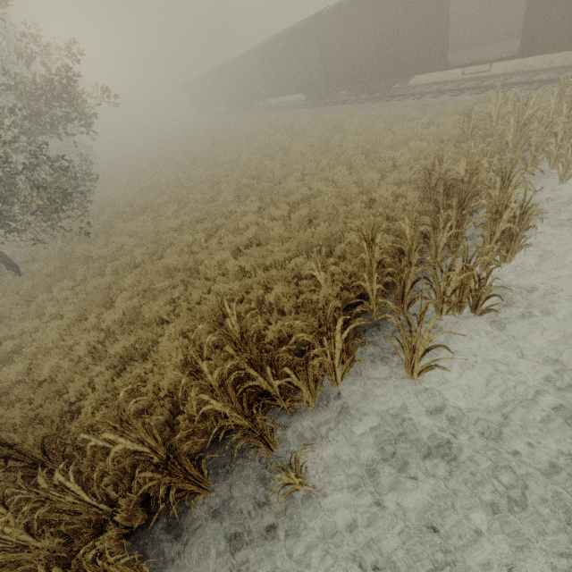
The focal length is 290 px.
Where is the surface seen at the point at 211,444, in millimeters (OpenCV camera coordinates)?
(-1213, 2578, 4648)

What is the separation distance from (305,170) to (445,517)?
11.9 metres

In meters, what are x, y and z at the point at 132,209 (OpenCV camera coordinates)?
(-8.46, -4.22, 15.79)

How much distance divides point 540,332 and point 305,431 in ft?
13.6

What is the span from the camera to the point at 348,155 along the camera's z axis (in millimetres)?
11703

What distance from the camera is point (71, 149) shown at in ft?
92.2

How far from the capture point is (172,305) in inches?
302

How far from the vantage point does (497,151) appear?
856 centimetres

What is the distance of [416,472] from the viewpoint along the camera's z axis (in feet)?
12.3

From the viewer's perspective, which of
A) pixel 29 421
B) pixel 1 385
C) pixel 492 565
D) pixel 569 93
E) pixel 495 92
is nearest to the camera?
pixel 492 565

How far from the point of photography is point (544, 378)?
417cm

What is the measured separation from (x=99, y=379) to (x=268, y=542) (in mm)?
4532

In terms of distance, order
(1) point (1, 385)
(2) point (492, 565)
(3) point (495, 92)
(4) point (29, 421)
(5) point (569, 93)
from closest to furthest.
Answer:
(2) point (492, 565), (4) point (29, 421), (1) point (1, 385), (5) point (569, 93), (3) point (495, 92)

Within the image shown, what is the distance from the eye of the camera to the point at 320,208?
8.25 metres

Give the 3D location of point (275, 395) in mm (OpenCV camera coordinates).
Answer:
(-155, 1652, 4316)

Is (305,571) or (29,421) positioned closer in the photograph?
(305,571)

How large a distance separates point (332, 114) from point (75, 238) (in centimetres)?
1672

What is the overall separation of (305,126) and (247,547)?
20811 mm

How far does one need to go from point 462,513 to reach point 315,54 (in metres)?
22.8

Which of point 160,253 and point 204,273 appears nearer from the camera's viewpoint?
point 204,273
